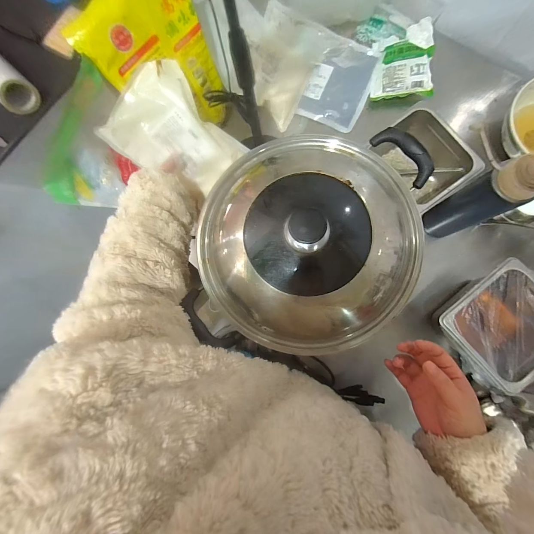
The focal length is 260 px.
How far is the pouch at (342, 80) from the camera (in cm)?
60.5
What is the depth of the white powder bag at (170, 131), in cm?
49.1
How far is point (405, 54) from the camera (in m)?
0.565
